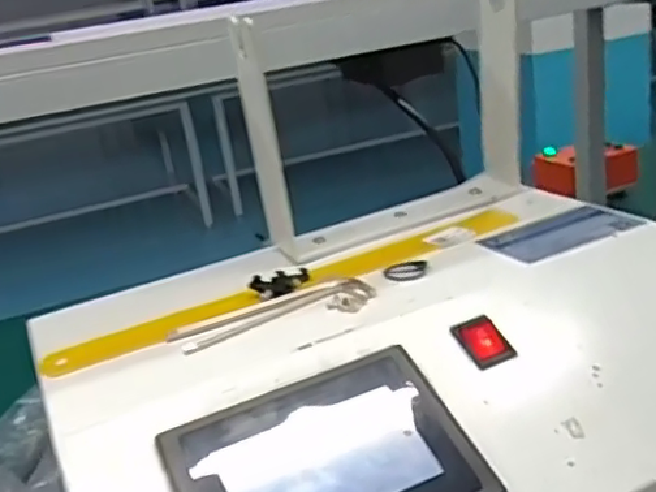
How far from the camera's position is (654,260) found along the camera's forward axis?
1.544 ft

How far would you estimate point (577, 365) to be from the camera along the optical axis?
1.348 ft

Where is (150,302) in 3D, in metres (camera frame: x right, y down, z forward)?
(-0.122, 0.039, 0.517)

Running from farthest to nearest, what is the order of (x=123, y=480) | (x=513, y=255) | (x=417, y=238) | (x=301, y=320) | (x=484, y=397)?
(x=417, y=238), (x=513, y=255), (x=301, y=320), (x=484, y=397), (x=123, y=480)

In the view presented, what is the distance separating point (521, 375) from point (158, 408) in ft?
0.629

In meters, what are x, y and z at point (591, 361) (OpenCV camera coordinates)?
(0.143, 0.063, 0.414)

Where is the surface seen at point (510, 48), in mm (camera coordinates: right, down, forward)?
(130, -140, 538)

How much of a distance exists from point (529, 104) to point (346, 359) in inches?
40.80

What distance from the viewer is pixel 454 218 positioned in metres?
0.557

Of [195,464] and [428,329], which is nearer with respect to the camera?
[195,464]

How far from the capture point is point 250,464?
35.6 cm

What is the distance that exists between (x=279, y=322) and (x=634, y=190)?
1.072m

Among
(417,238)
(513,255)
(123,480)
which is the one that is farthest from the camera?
(417,238)

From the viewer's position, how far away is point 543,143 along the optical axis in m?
1.346

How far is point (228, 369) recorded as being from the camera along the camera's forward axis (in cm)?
40.3

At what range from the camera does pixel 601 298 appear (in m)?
0.445

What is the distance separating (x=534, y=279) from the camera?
45.6cm

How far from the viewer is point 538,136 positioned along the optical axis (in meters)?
1.345

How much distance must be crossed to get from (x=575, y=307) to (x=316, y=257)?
17.9 centimetres

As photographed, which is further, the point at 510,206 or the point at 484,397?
the point at 510,206

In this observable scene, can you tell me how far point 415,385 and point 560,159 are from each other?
102.3cm

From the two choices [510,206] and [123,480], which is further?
[510,206]

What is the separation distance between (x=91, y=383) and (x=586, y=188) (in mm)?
825
